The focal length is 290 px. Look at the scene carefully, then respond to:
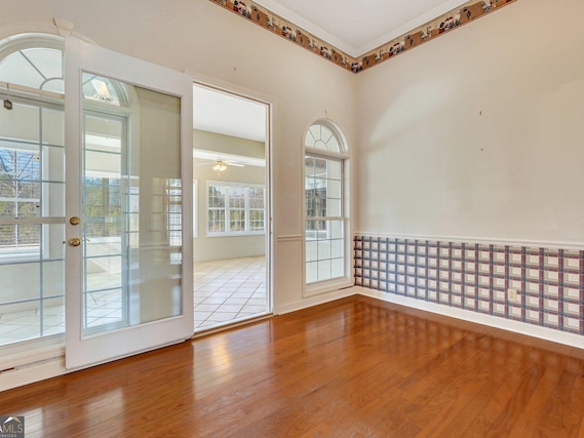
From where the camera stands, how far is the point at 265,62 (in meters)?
3.01

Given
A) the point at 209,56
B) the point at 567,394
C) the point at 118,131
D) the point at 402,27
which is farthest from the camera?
the point at 402,27

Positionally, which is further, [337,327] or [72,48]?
[337,327]

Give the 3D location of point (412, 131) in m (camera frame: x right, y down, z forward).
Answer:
(1.42, -1.03, 3.39)

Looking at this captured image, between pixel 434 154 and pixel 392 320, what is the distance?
1873mm

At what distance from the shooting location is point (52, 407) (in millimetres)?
1588

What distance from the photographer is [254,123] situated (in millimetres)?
5800

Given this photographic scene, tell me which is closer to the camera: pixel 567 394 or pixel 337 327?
pixel 567 394

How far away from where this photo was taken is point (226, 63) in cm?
271

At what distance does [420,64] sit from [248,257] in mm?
5644

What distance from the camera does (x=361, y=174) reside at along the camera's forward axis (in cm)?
394

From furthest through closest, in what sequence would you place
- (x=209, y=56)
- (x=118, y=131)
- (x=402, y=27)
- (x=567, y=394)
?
1. (x=402, y=27)
2. (x=209, y=56)
3. (x=118, y=131)
4. (x=567, y=394)

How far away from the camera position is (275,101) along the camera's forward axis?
121 inches

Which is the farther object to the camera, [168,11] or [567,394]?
[168,11]

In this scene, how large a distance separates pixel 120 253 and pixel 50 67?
1.40m

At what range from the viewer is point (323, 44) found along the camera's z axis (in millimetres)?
3542

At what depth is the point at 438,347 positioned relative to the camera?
7.80 ft

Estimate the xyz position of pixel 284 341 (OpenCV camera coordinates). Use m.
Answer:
(-0.06, 1.06, 2.48)

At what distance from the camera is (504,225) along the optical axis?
276 centimetres

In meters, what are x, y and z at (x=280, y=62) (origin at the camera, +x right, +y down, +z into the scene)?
(-0.13, -1.73, 3.14)

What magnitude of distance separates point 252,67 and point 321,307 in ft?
9.04

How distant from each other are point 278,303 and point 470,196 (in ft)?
7.53

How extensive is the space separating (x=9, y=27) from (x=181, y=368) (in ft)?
8.12
